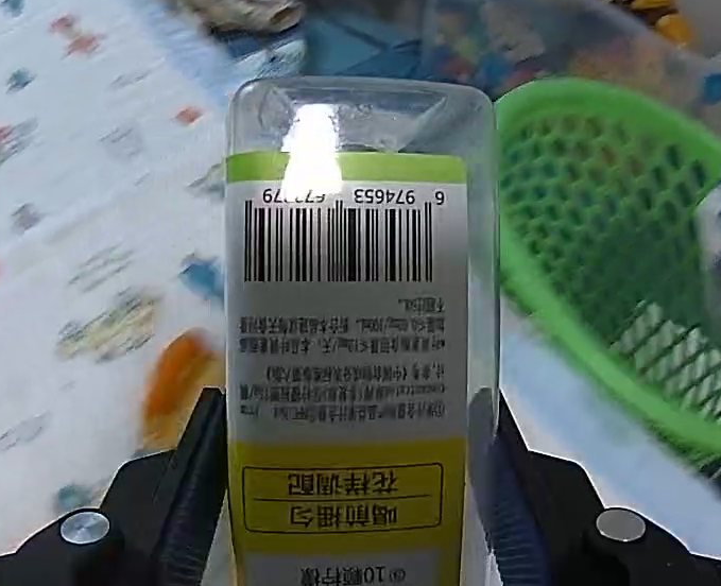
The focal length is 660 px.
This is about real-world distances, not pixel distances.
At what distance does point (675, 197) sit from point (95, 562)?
479 millimetres

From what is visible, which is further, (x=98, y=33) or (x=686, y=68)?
(x=686, y=68)

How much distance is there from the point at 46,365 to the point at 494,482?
0.20 meters

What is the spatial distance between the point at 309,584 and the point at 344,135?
6.7cm

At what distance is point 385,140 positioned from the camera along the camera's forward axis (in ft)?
0.30

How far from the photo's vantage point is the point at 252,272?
0.09m

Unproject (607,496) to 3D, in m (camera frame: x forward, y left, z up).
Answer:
(0.248, -0.101, -0.085)

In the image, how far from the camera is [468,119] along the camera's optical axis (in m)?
0.10

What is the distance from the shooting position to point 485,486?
99 millimetres

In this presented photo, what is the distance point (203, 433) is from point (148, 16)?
14.96 inches

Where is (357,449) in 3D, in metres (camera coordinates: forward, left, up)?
(0.093, 0.000, -0.023)

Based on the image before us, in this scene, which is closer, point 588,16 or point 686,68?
point 686,68

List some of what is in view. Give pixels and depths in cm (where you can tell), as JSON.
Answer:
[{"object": "basket", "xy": [612, 261], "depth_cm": 50.8}, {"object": "clear bottle", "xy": [350, 399]}]

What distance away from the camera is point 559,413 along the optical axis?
26.8 cm

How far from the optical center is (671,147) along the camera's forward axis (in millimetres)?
433

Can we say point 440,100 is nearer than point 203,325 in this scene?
Yes

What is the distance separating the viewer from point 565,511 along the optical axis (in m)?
0.09

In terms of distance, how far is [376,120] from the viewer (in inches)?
3.68
